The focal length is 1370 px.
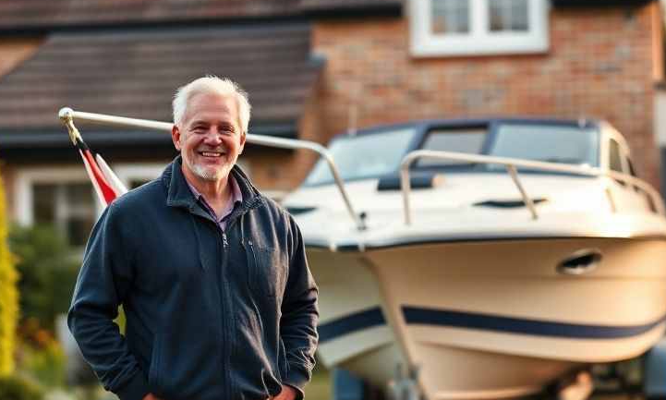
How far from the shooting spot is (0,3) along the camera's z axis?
16091mm

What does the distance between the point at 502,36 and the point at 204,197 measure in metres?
10.9

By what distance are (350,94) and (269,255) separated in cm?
1064

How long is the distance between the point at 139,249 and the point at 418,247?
12.4 ft

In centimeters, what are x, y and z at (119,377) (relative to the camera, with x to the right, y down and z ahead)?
(-57, 47, 365)

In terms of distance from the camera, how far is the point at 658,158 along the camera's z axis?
1401cm

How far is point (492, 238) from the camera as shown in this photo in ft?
24.0

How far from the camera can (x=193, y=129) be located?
12.5 feet

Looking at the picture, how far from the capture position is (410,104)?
14.4 metres

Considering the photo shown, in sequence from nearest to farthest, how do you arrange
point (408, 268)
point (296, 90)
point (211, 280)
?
point (211, 280)
point (408, 268)
point (296, 90)

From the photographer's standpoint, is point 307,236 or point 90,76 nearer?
point 307,236

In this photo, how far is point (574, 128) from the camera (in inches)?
370

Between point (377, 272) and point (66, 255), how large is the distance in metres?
7.28

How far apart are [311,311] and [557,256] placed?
3672 mm

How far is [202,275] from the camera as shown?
372 centimetres

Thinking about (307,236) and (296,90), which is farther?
(296,90)

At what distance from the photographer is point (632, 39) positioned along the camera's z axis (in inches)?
555

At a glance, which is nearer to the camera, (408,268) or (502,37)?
(408,268)

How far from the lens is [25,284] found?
13.9 m

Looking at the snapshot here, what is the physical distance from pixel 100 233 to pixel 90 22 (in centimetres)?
1220

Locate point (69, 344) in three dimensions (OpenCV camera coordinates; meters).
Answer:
(-2.35, 1.28, 12.18)

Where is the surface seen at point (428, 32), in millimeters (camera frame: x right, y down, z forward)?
(1010, -1775, 14533)

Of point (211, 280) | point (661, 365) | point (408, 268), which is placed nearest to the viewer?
point (211, 280)
